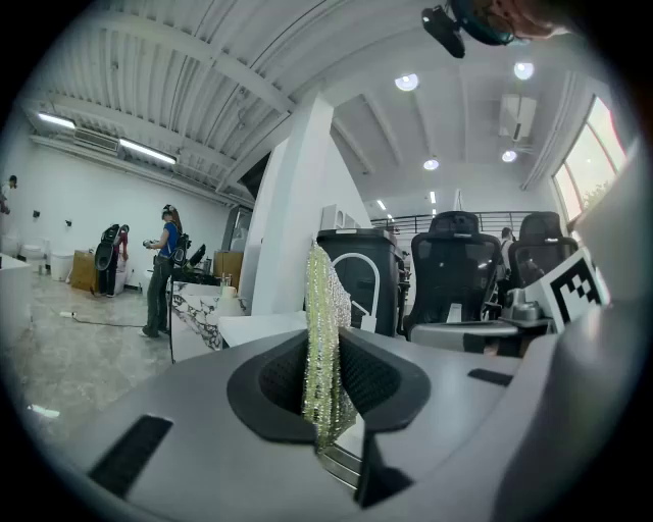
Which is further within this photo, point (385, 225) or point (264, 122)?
point (385, 225)

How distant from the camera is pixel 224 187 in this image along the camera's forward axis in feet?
9.268

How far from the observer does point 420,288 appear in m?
0.790

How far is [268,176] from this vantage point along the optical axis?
160.1 cm

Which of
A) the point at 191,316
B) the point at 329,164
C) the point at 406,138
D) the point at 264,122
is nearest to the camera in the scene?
the point at 191,316

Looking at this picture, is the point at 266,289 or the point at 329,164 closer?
the point at 266,289

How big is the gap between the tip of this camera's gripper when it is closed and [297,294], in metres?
0.826

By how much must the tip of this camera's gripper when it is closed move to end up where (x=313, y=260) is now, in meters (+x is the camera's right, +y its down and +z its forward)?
(-0.016, -0.051, 0.002)

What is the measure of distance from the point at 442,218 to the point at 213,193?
13.487 ft

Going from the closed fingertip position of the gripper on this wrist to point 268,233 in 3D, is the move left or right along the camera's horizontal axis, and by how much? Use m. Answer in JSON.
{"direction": "left", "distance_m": 0.348}

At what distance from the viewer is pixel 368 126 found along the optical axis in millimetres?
3021

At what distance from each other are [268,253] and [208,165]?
3065 millimetres

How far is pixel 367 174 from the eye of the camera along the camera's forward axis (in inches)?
194.46

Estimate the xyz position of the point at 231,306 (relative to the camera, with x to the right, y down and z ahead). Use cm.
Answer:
(-59.4, 31.5, 86.5)

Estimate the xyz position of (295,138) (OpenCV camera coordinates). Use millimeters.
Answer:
(-214, -873, 951)

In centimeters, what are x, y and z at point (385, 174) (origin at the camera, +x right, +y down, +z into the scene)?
(204.3, -278.3, 463.7)

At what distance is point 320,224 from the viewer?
251.7 centimetres

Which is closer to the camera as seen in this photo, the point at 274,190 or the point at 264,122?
the point at 274,190

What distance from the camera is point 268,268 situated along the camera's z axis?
2.763 feet

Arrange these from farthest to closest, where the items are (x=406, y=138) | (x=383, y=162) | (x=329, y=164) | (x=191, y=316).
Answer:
(x=383, y=162)
(x=406, y=138)
(x=329, y=164)
(x=191, y=316)

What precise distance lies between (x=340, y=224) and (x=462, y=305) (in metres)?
2.121

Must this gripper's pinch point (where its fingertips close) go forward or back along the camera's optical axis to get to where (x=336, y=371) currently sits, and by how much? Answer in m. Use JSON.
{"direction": "back", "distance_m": 0.022}

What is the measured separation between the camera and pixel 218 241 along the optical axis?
310.7 centimetres

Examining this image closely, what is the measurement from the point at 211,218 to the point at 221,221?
9.66 inches

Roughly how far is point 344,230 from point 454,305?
2.425 ft

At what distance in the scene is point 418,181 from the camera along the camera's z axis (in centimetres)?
426.5

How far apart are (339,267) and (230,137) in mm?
2509
